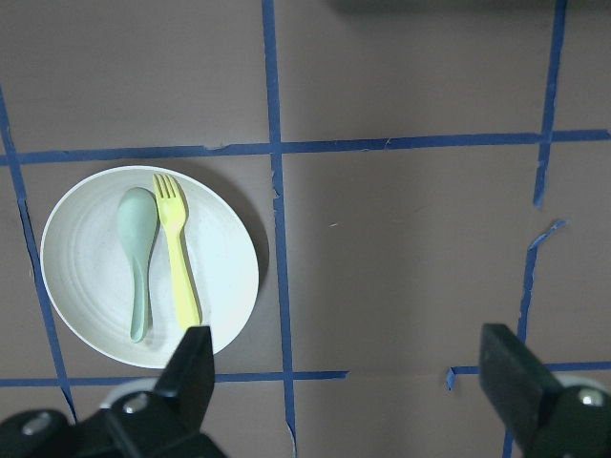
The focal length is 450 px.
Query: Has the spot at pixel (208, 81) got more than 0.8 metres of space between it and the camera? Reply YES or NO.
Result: NO
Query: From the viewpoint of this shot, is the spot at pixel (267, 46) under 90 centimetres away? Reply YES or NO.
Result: YES
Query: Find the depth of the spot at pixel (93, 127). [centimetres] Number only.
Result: 39
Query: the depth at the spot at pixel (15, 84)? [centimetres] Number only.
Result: 38
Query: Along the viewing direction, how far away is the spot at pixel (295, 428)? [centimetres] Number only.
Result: 49
